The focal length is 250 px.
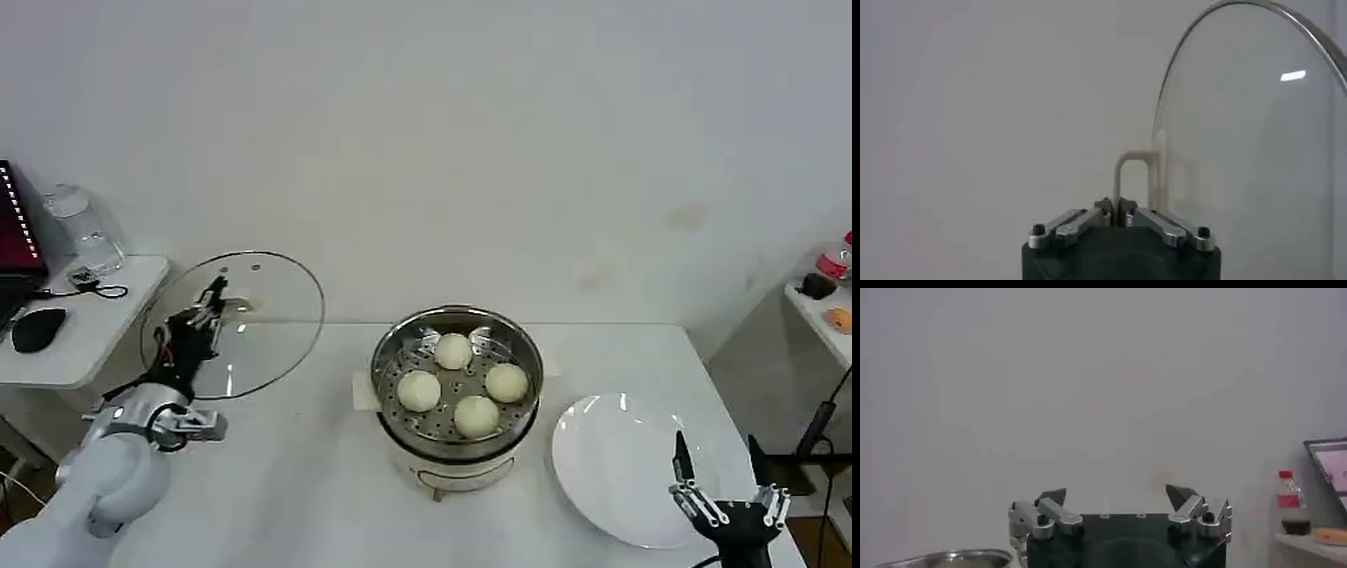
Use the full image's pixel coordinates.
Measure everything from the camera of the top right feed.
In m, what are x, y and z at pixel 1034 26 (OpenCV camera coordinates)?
(-0.128, -0.216, 0.474)

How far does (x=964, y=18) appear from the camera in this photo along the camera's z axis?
1.613ft

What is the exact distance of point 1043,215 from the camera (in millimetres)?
476

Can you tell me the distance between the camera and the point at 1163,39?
457 millimetres

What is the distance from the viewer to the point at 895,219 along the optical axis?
49.5 centimetres

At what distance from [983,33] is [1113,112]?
0.30m

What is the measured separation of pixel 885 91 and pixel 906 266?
0.35 metres

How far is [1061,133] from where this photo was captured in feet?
1.53

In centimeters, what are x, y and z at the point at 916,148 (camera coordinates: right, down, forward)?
(-35.9, 1.6, 48.3)

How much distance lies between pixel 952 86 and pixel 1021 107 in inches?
5.60

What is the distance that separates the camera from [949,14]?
496mm

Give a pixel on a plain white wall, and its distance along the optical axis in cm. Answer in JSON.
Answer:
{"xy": [982, 99], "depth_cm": 47.3}

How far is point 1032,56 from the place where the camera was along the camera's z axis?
471 mm

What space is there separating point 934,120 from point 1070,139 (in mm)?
266

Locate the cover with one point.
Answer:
(1256, 153)

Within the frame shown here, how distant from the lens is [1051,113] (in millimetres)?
466
